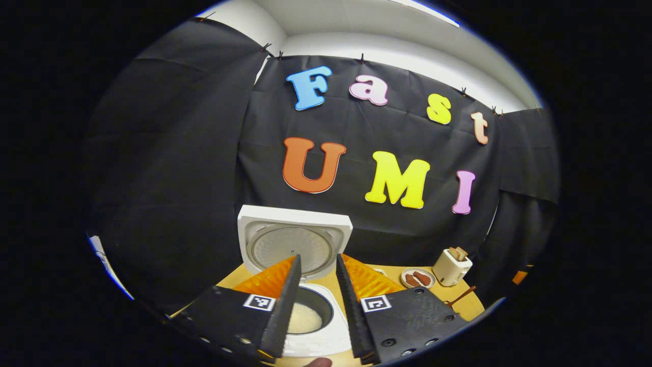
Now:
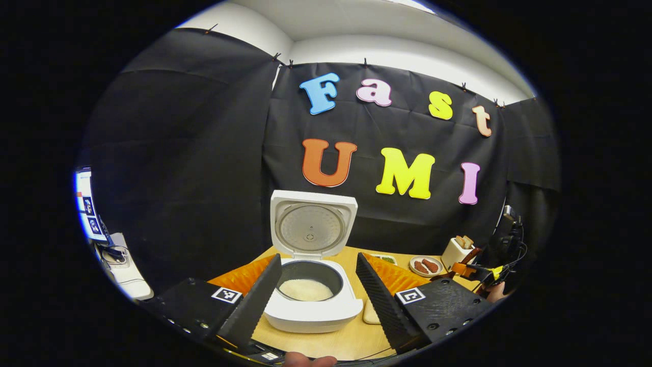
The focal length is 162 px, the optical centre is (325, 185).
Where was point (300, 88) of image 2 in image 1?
[287, 81]
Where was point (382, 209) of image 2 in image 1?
[370, 219]
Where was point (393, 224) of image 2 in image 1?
[382, 234]
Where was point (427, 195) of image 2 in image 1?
[419, 205]
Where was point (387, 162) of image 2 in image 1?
[379, 168]
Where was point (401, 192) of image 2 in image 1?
[393, 201]
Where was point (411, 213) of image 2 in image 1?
[402, 224]
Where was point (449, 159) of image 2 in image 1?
[444, 166]
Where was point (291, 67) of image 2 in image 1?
[280, 58]
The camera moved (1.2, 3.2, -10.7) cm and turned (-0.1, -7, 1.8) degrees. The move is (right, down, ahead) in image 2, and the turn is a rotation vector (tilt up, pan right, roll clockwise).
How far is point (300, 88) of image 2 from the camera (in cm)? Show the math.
Same point in image 1: (287, 81)
Lens distortion: too large to triangulate
Estimated depth ≈ 88.6 cm
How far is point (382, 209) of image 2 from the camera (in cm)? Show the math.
Same point in image 1: (370, 219)
Lens distortion: small
Corrected for the turn = (370, 219) rotated by (0.1, 7, -1.8) degrees = (393, 218)
Shift in x = 393 − 382 = 11 px
Pixels from centre = 393 − 325 = 68 px
Depth = (focal length × move right − pixels from centre × move ahead) ÷ shift = (162 × 1.2 − 68 × (-10.7)) ÷ 11 = (194.4 − (-727.6)) ÷ 11 = 922 ÷ 11 = 83.8 cm
